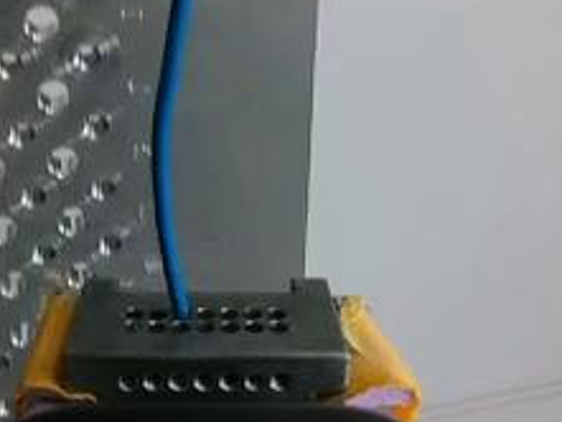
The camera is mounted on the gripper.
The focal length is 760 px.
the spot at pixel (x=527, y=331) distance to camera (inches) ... 49.6
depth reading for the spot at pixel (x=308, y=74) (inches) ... 8.5
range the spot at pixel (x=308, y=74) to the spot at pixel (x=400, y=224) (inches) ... 33.8
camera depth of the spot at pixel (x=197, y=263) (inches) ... 9.4
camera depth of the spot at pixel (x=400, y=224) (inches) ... 41.6
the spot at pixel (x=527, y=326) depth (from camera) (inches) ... 49.3
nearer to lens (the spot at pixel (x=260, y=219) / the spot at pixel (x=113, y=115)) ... spot at pixel (x=113, y=115)
